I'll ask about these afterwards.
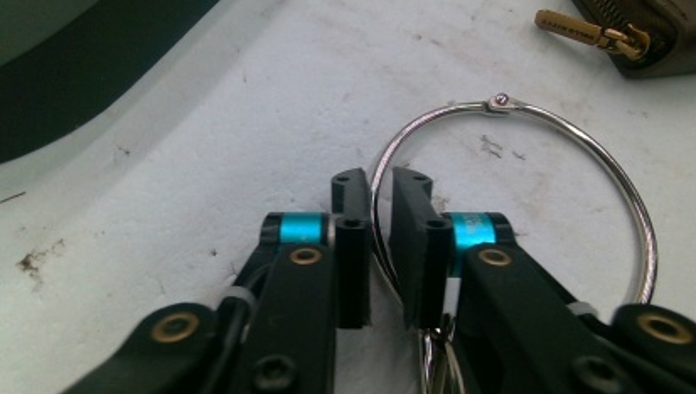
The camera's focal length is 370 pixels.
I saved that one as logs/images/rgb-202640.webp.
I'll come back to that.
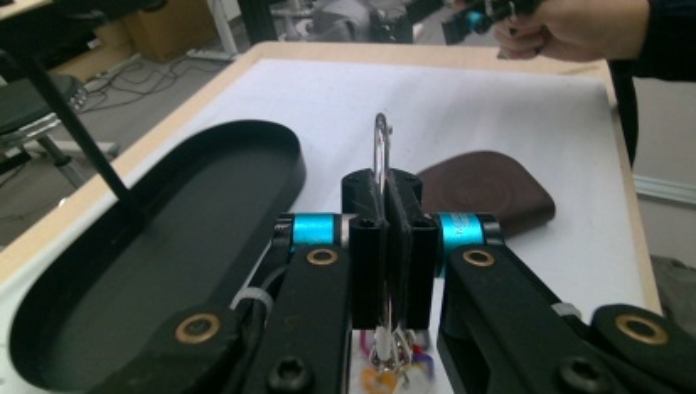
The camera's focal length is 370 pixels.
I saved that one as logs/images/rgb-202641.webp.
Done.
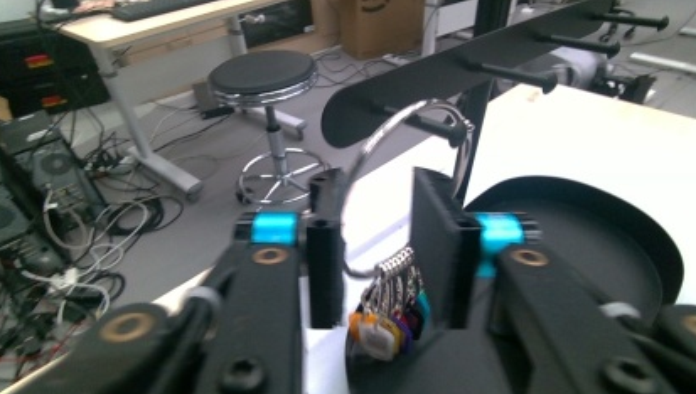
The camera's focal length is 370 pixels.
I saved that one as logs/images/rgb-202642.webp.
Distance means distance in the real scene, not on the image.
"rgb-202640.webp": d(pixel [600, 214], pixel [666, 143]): 4.1 centimeters
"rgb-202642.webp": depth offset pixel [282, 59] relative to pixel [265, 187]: -35.3 centimeters
